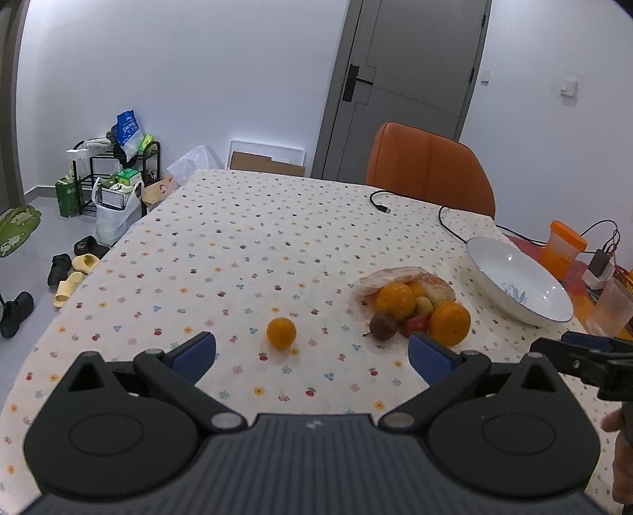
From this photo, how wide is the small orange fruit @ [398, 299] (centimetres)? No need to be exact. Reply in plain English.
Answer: Close to 4 cm.
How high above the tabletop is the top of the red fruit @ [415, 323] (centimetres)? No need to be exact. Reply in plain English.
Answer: Its top is 2 cm up.
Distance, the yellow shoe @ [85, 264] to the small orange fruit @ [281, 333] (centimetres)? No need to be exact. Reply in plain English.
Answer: Roughly 151 cm.
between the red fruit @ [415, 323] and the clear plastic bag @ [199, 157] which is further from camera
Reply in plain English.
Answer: The clear plastic bag, by depth.
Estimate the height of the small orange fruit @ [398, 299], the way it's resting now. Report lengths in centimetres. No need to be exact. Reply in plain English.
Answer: Its top is 3 cm up.
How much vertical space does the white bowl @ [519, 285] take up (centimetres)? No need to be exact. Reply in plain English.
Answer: Its top is 4 cm up.
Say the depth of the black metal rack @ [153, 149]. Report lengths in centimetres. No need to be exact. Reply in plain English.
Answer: I'd estimate 152 cm.
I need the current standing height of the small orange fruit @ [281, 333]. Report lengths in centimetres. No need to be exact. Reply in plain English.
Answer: It stands 2 cm high.
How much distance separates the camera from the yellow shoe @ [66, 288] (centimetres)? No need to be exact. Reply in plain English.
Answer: The camera is 101 cm from the yellow shoe @ [66, 288].
